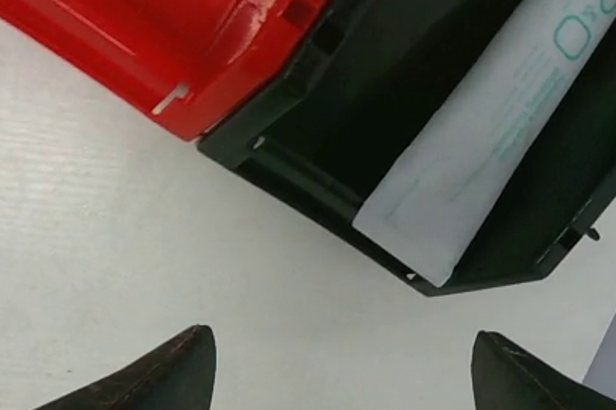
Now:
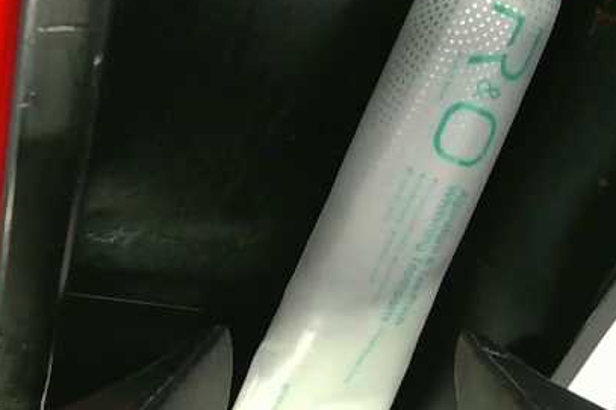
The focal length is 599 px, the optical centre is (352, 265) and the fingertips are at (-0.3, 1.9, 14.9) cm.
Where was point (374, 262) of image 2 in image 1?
[499, 105]
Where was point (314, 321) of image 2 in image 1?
[449, 136]
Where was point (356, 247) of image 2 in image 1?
[491, 90]
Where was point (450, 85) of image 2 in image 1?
[571, 2]
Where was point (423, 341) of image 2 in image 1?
[508, 187]
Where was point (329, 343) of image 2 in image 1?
[454, 158]
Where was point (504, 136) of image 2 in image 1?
[593, 48]
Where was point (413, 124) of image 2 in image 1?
[545, 19]
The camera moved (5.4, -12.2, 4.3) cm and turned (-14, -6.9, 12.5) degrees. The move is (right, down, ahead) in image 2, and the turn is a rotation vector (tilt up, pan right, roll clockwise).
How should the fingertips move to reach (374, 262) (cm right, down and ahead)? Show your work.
Same point in image 1: (499, 105)
Lens distortion: small
With the camera's turn undone = (499, 105) rotated by (14, 6.9, -12.5) degrees = (537, -118)
Parallax in y = -118 - 262 = -380 px
Pixels from centre = -118 - 265 = -383 px
Depth = (focal length * move down - pixels from centre * move ahead) / parallax = (599 * (-12.2) - (-383) * 4.3) / (-380) = (-7307.8 - (-1646.9)) / (-380) = -5660.9 / (-380) = 14.9 cm
Right of the camera = (x - centre x) * depth / focal length = (374 - 352) * 14.9 / 599 = 0.5 cm
Down from the camera = (y - centre y) * depth / focal length = (262 - 265) * 14.9 / 599 = -0.1 cm
From the fingertips = (right, down, depth) - fingertips = (0.5, -0.1, 14.9) - (-0.3, 1.9, 14.9) = (0.8, -2.0, 0.0) cm
Between the fingers? maybe
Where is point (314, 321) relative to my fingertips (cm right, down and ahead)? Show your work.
Same point in image 1: (449, 136)
Lens distortion: small
With the camera's turn undone = (449, 136) rotated by (14, 6.9, -12.5) degrees = (486, -63)
Parallax in y = -63 - 321 = -384 px
Pixels from centre = -63 - 265 = -328 px
Depth = (focal length * move down - pixels from centre * move ahead) / parallax = (599 * (-12.2) - (-328) * 4.3) / (-384) = (-7307.8 - (-1410.4)) / (-384) = -5897.4 / (-384) = 15.4 cm
Right of the camera = (x - centre x) * depth / focal length = (314 - 352) * 15.4 / 599 = -1.0 cm
Down from the camera = (y - centre y) * depth / focal length = (321 - 265) * 15.4 / 599 = 1.4 cm
From the fingertips = (right, down, depth) - fingertips = (-1.0, 1.4, 15.4) - (-0.3, 1.9, 14.9) = (-0.7, -0.5, 0.5) cm
Between the fingers? maybe
